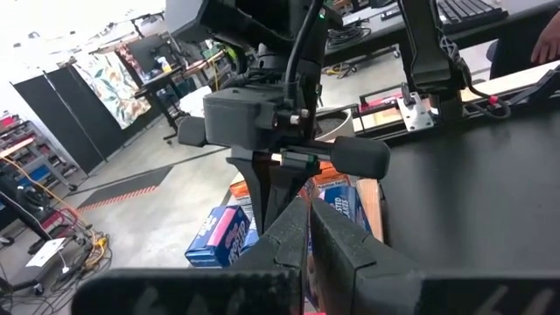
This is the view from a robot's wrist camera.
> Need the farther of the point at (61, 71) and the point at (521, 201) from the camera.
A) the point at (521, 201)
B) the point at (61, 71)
B
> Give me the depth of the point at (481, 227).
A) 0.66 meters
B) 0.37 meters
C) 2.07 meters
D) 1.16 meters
B
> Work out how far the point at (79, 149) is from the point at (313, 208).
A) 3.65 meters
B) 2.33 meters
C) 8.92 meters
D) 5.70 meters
D
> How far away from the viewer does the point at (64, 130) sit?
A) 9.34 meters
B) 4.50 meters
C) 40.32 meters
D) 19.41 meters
B
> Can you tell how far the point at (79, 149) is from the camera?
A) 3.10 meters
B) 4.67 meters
B
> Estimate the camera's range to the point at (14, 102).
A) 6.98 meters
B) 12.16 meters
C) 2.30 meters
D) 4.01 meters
D
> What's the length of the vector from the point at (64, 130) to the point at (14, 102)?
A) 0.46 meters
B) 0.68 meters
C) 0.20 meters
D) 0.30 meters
B
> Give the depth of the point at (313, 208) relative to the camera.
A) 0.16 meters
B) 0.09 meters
B
